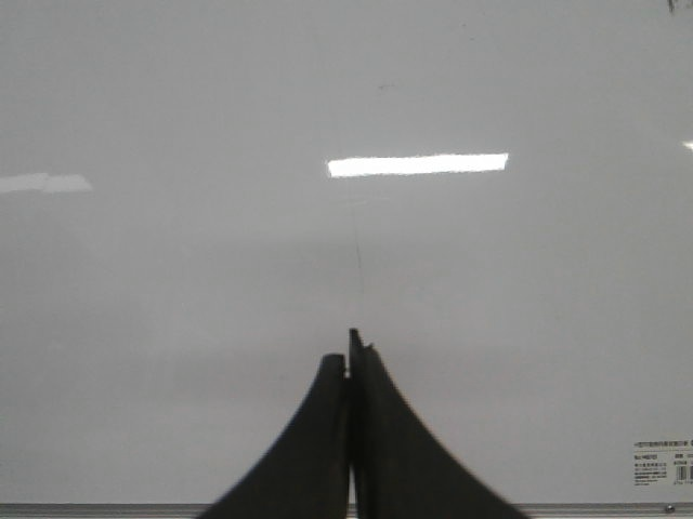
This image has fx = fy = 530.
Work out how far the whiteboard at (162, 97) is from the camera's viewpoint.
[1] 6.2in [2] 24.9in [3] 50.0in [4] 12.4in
4
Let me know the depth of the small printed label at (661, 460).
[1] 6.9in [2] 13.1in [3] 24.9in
2
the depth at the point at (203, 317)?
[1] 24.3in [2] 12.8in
2
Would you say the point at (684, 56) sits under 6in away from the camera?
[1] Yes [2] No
2
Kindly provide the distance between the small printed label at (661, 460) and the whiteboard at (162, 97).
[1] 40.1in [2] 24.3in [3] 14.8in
3
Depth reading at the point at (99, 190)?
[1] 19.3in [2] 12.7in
2
